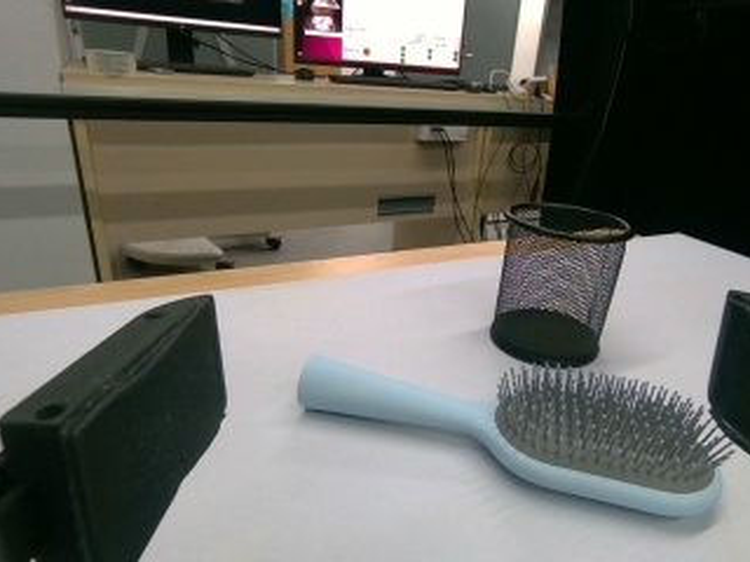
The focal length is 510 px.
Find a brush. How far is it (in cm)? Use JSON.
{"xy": [601, 436], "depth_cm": 24.9}
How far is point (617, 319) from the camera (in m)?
0.44
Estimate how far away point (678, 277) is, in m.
0.55
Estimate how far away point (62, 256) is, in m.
1.24
